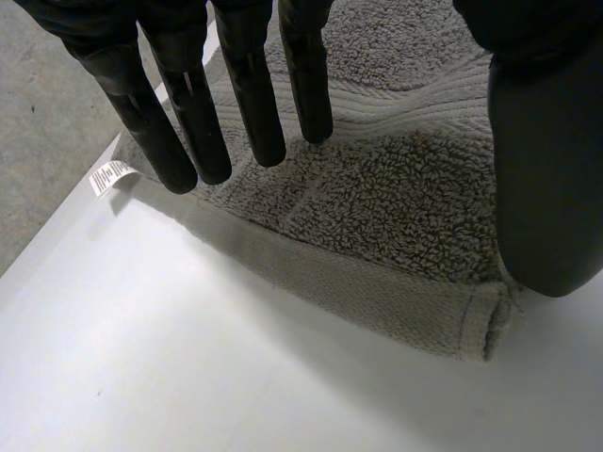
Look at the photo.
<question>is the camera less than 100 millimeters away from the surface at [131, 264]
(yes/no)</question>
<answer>No</answer>
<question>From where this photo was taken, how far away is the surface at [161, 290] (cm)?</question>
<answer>About 20.8 centimeters.</answer>
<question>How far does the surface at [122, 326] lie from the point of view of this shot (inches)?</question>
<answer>8.4 inches or so.</answer>
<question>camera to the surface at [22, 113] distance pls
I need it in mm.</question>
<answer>Estimated at 492 millimeters.</answer>
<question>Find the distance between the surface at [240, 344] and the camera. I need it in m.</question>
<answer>0.149 meters from the camera.</answer>
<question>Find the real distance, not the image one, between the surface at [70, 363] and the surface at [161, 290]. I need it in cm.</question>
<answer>I get 8.3 centimeters.</answer>
